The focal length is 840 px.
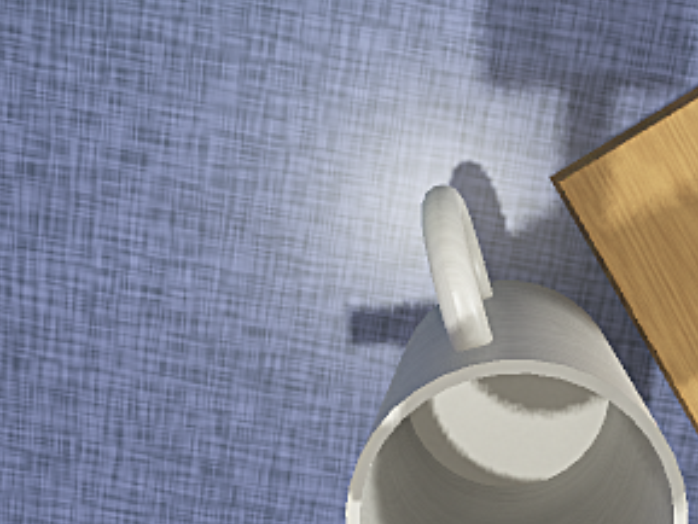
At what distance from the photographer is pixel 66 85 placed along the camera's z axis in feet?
0.97

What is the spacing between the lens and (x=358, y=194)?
0.28 metres

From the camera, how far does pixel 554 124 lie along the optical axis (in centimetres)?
27.0

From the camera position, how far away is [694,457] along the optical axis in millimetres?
276

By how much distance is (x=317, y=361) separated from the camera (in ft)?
0.96

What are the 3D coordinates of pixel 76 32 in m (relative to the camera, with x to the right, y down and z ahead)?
(-0.083, -0.071, 0.292)

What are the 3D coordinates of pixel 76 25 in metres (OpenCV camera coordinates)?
(-0.083, -0.073, 0.291)

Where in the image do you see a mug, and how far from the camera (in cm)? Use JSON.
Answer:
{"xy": [505, 435], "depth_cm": 28.2}

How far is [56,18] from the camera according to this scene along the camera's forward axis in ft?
0.96

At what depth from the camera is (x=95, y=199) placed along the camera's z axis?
298 mm

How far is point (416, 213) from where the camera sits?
0.28 m

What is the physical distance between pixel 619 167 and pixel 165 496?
0.20 m
